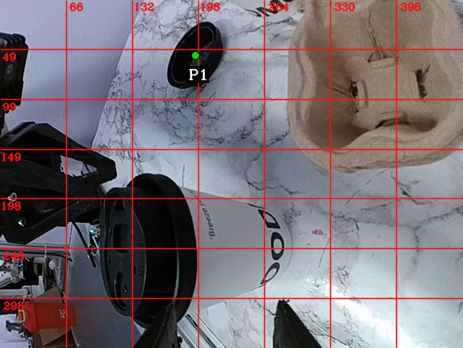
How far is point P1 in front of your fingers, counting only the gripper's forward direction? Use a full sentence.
Along the tool axis, point P1 sits beyond the tool tip by 0.301 m.

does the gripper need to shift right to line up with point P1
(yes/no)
No

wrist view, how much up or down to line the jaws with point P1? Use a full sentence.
The up/down move of the end effector in its own frame that lines it up with point P1 is 0.088 m up.

